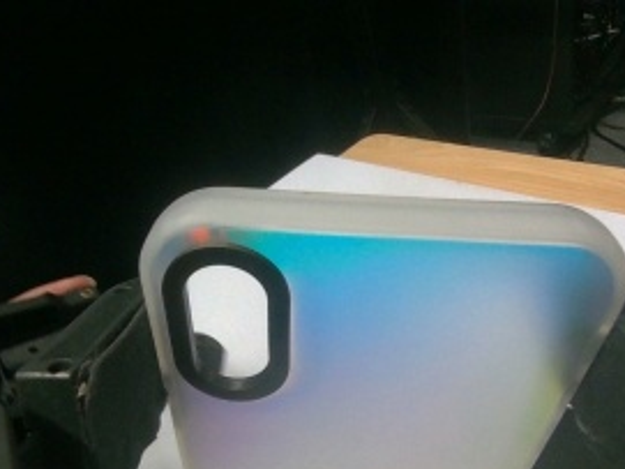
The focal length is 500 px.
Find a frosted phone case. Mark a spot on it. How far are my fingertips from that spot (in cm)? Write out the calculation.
Where the fingertips would meet: pixel (351, 305), depth ≈ 11.2 cm
Frosted phone case: pixel (358, 451), depth ≈ 8.7 cm
Ahead = object depth - fingertip depth = 8.7 - 11.2 = -2.5 cm
Right of the fingertips ≈ -0.1 cm
Down from the fingertips ≈ 2.4 cm
Straight-line distance = sqrt(ahead^2 + right^2 + down^2) = sqrt((-2.5)^2 + (-0.1)^2 + 2.4^2) = 3.5 cm
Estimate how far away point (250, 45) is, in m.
1.26
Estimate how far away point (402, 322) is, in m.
0.07
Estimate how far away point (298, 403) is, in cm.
8.1
